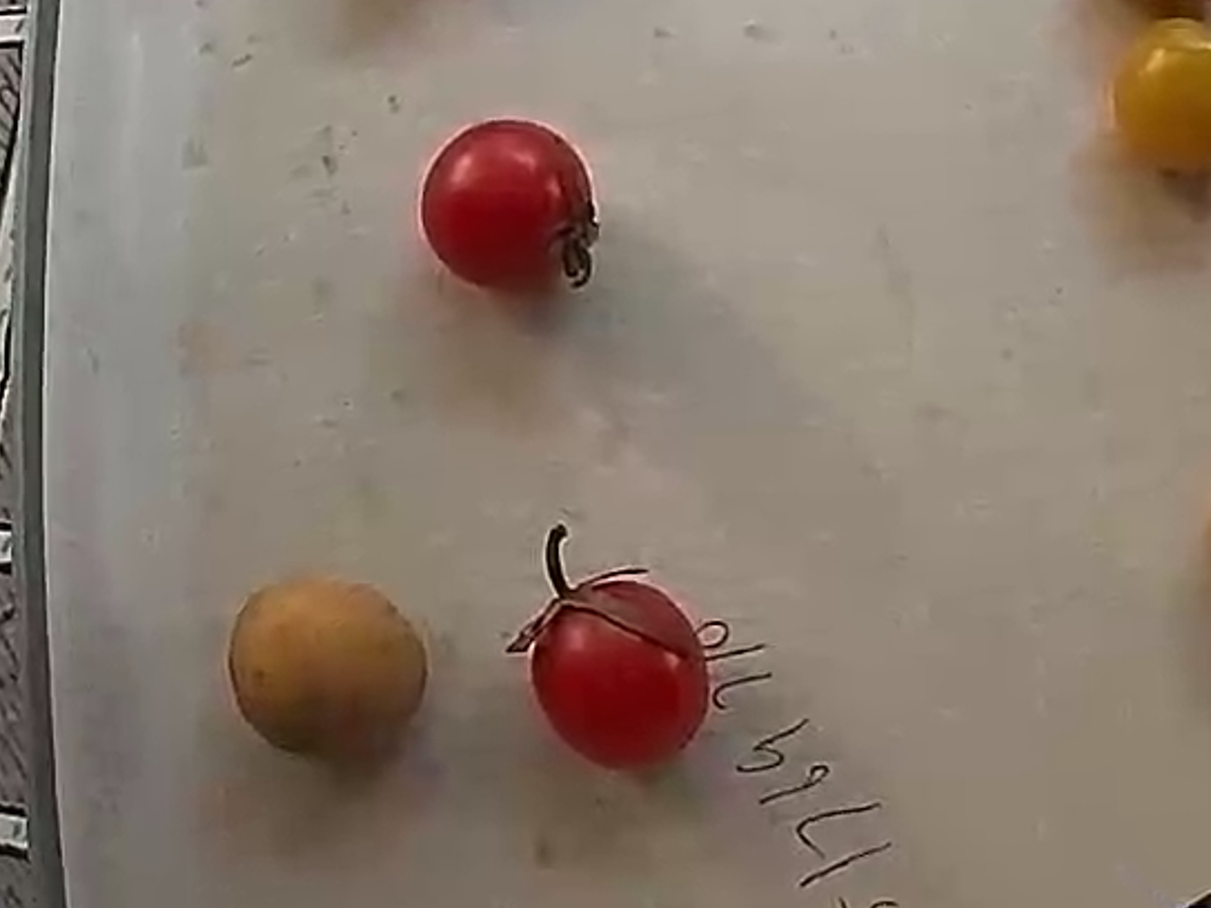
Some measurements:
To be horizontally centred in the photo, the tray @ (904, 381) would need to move left.
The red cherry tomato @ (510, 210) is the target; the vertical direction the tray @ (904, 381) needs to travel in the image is up.
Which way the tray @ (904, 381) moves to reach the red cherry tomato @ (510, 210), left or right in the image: left.
